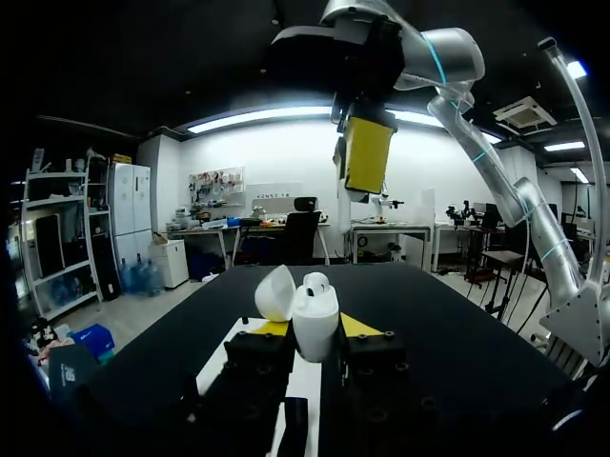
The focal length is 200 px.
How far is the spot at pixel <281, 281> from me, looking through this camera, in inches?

4.7 in

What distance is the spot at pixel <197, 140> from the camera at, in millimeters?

2983 mm

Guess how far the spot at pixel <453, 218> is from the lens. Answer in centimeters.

252.6 cm

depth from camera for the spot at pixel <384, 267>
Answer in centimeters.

67.6 cm

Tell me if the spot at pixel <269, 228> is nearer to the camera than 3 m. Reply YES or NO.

YES

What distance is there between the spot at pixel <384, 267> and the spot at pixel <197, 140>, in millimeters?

3972 mm

